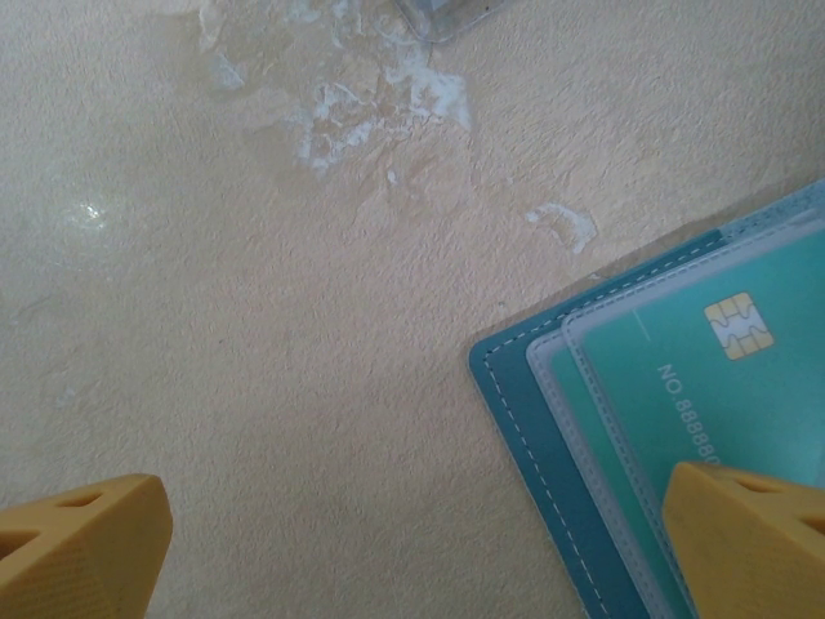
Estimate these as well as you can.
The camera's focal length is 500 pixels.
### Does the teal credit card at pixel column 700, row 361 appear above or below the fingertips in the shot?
above

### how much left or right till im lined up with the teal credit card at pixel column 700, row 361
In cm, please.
5.6 centimeters right

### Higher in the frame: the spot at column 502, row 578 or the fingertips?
the fingertips

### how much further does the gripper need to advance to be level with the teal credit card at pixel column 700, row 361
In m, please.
roughly 0.014 meters

